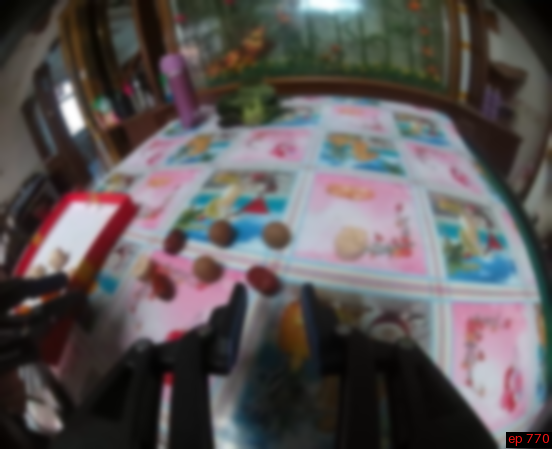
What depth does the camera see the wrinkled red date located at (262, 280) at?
About 15.2 cm from the camera.
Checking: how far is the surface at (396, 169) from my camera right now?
It's 24.6 cm away.
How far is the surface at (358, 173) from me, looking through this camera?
Maybe 24.6 cm.
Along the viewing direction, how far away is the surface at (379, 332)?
That's 12.4 cm.
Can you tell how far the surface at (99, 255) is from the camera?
It's 19.7 cm away.
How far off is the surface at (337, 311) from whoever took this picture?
Maybe 14.1 cm.
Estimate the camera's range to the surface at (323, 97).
Approximately 46.2 cm.
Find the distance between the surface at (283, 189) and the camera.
24.1 cm.
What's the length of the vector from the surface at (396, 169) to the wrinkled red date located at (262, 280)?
I'd say 23.4 cm.
